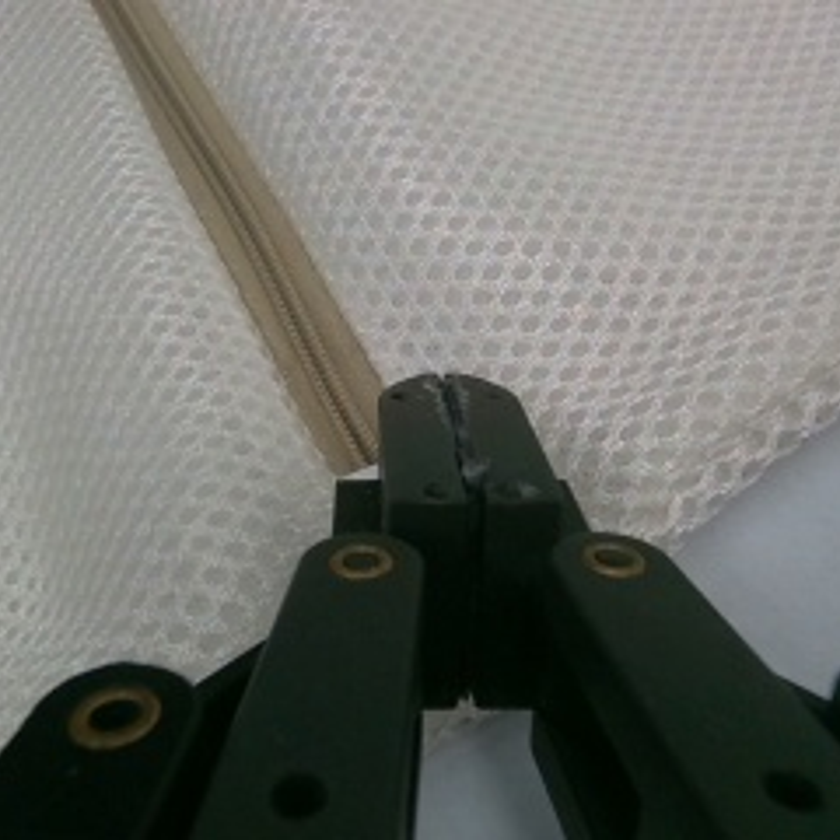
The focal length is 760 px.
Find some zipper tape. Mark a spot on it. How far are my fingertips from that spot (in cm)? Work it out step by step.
Where the fingertips would meet: pixel (457, 463), depth ~ 11.2 cm
Zipper tape: pixel (236, 211), depth ~ 13.5 cm
Forward = object depth - fingertip depth = 13.5 - 11.2 = 2.3 cm
Right of the fingertips ~ -3.8 cm
Down from the fingertips ~ -4.3 cm
Distance = sqrt(forward**2 + right**2 + down**2) = sqrt(2.3**2 + (-3.8)**2 + (-4.3)**2) = 6.2 cm
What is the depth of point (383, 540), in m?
0.072
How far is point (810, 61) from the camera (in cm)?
14.2
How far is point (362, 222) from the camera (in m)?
0.124
